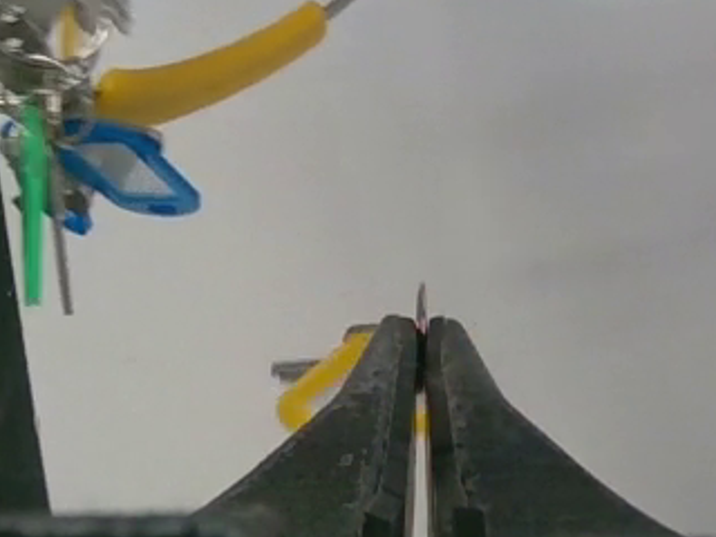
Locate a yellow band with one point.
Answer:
(215, 70)

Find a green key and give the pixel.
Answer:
[32, 229]

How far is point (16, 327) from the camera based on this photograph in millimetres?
420

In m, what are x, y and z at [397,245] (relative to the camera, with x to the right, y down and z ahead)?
(0.019, -0.011, 0.448)

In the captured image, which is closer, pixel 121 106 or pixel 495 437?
pixel 495 437

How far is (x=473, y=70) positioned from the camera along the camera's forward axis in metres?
0.483

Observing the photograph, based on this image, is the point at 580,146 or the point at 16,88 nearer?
the point at 16,88

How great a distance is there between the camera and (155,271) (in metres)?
0.431

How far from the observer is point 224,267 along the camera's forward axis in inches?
17.14

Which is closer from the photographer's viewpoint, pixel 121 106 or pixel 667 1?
pixel 121 106

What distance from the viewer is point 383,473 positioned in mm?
89

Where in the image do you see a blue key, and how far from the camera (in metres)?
(126,168), 0.216 metres

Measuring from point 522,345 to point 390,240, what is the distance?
0.255 ft

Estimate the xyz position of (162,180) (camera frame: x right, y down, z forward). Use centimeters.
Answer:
(-4.5, -2.1, 22.6)

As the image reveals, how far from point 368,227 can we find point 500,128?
3.41 inches

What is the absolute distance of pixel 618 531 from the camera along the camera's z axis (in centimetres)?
7.1

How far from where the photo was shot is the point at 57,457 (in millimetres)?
402

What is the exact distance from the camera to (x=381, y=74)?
1.559ft

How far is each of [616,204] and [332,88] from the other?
0.496ft

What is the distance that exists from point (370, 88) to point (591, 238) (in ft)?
0.429
